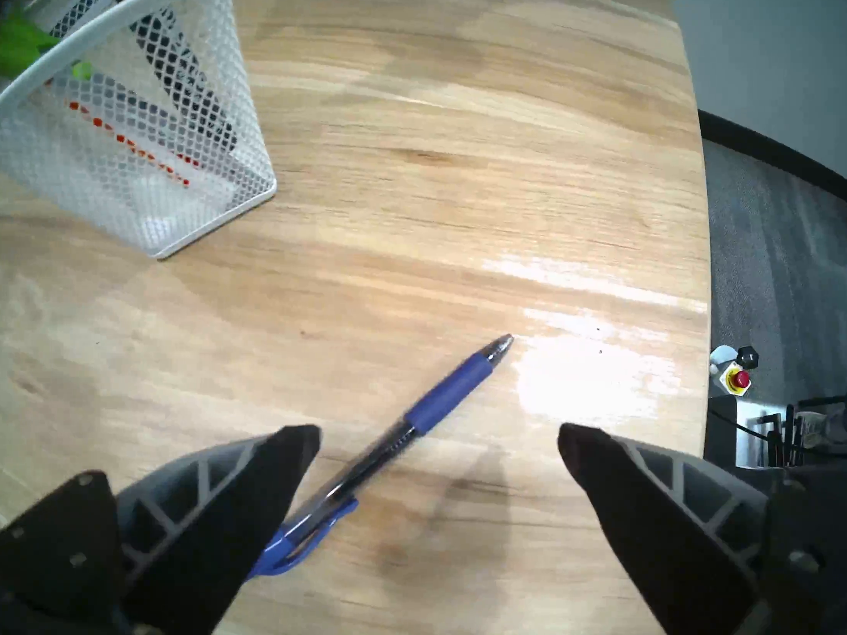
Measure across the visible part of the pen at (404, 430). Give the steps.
True size ≈ 12.8 cm
Edges: (257, 576), (498, 338)
Apparent size = √((498 − 257)² + (576 − 338)²) = 339 px
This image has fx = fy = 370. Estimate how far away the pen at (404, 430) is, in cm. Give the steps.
Depth = focal length × true size ÷ apparent size = 370 × 12.8 ÷ 339 = 14.0 cm
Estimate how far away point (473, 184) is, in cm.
18.4
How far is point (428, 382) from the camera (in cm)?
15.4
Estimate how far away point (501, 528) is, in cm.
14.0
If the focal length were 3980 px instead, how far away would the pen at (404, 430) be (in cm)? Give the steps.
Depth = focal length × true size ÷ apparent size = 3980 × 12.8 ÷ 339 = 150.3 cm
